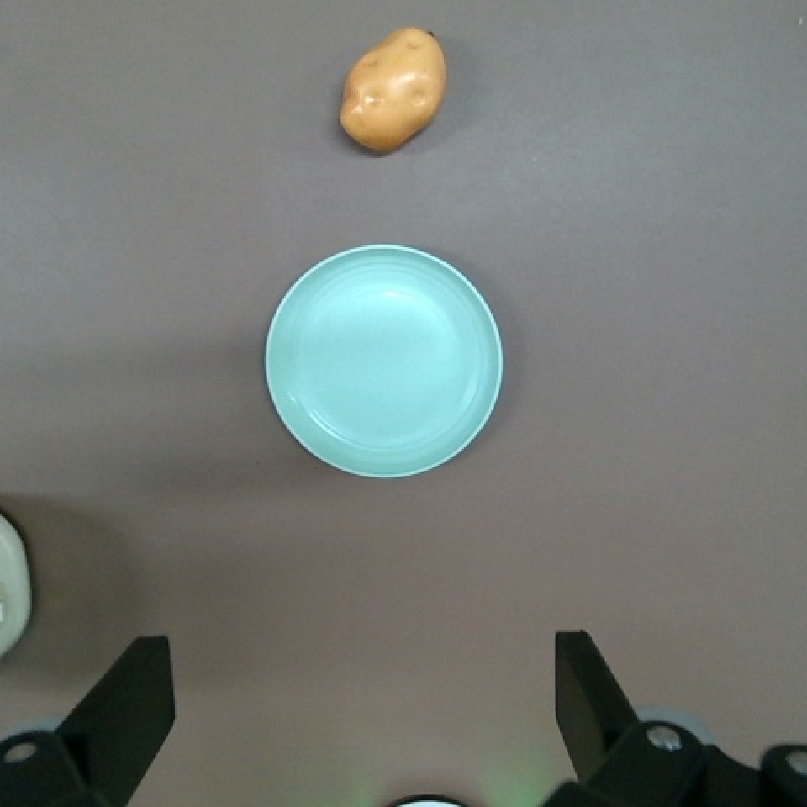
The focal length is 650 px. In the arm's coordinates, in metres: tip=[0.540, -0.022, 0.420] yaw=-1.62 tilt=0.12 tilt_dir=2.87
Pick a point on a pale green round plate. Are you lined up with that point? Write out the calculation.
Pale green round plate: pixel (382, 348)
Going straight down, the gripper lands at: (413, 350)
Error right in the image ≈ -0.026 m
Error up in the image ≈ 0.003 m
Image right, in the arm's axes = (cos(yaw), sin(yaw)) = (cos(-1.62), sin(-1.62)) = (-0.049, -0.999)
Image up, in the arm's axes = (-sin(yaw), cos(yaw)) = (0.999, -0.049)
Move = error right × image right + error up × image up = -0.026 × (-0.049, -0.999) + 0.003 × (0.999, -0.049) = (0.004, 0.026) m
New position = tip + move = (0.540, -0.022) + (0.004, 0.026) = (0.544, 0.004) m
Distance to move = √(0.004² + 0.026²) = 0.026 m
Lined up (within 0.02 m)? 0.026 ≥ 0.02, so no
